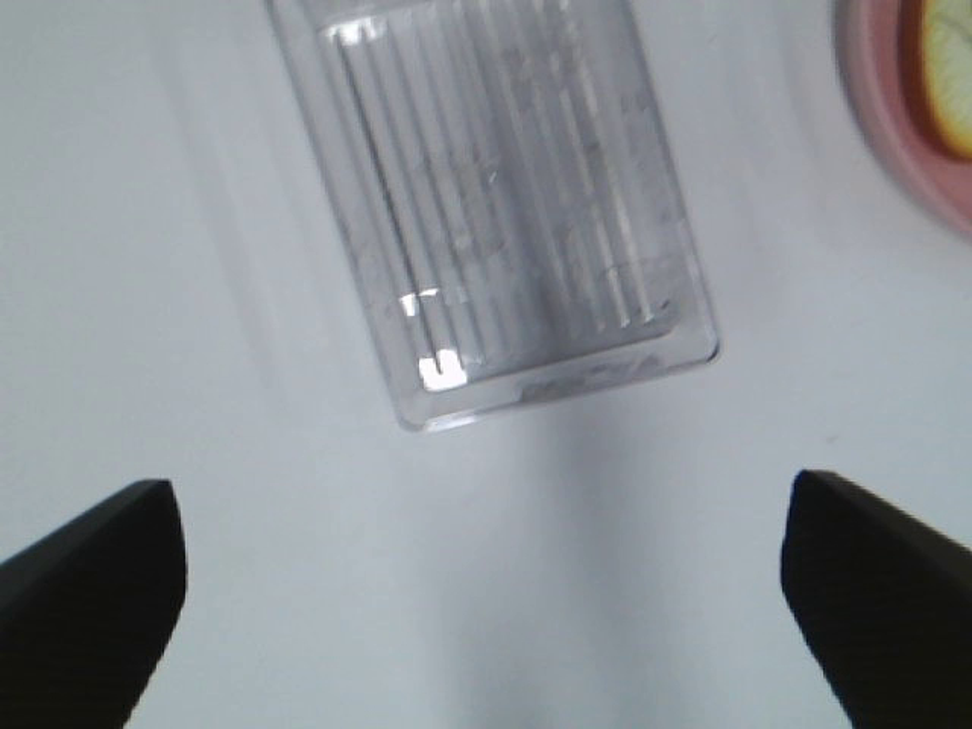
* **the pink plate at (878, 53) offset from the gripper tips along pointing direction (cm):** 23.8
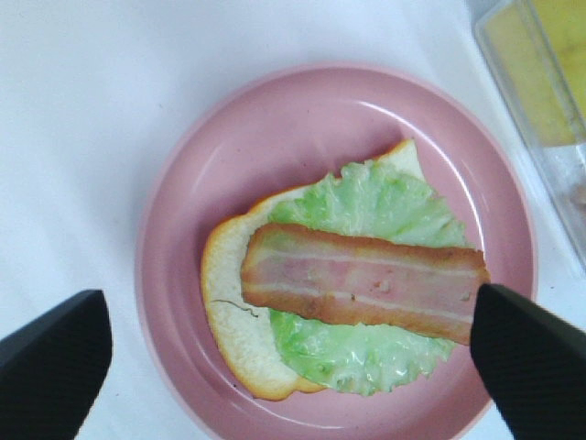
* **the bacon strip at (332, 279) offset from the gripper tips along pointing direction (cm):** 9.5
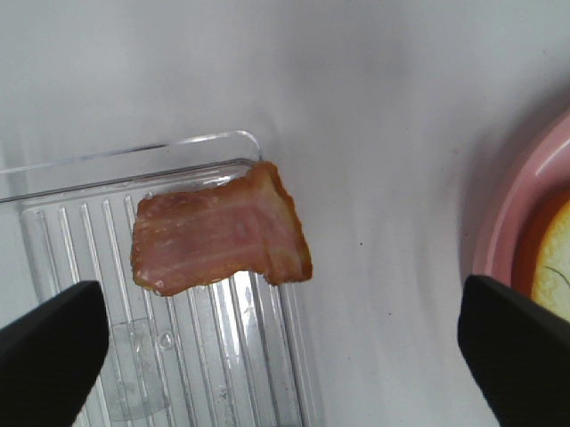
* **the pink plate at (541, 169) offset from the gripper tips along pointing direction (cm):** 10.6
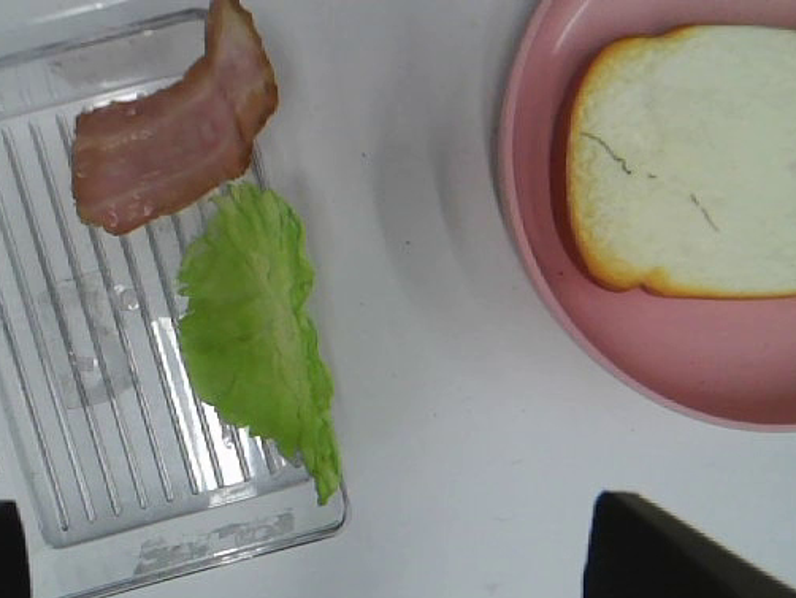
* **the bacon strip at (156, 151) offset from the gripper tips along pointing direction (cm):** 21.1
